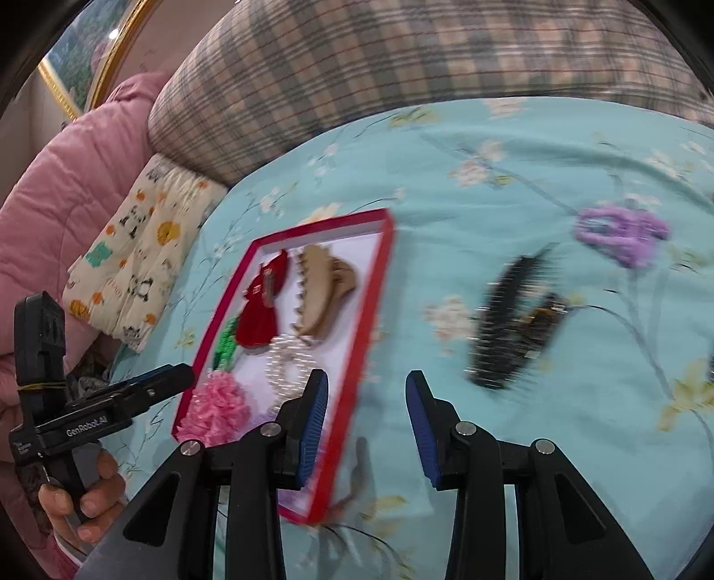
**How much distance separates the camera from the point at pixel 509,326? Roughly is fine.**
about 18 cm

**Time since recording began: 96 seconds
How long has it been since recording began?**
It has been 96 seconds since recording began.

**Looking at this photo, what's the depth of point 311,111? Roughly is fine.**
about 37 cm

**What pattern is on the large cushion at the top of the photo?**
It has a plaid pattern of crossing lines.

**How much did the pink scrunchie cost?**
The photo doesn't show a price, so I can't tell what it cost.

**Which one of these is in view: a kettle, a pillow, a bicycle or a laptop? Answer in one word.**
Pillow

